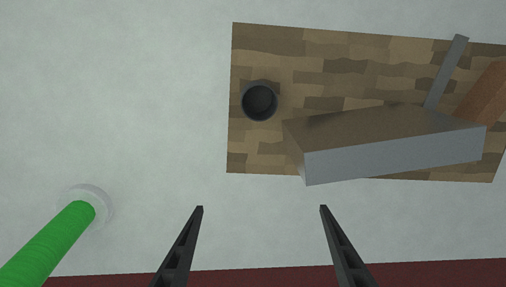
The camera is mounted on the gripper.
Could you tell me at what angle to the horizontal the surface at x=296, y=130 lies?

90°

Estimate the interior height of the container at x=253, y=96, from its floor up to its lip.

5.2 centimetres

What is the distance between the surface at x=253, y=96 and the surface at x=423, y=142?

24.4 centimetres

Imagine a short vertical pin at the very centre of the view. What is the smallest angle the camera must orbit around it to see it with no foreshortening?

71°

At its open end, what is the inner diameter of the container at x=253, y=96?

5.1 centimetres

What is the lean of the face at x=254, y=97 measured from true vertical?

90°

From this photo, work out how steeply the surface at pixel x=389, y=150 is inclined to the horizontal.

0°

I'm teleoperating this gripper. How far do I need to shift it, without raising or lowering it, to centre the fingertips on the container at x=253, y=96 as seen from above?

2.2 centimetres

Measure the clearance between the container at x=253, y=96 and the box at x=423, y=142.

3.0 centimetres

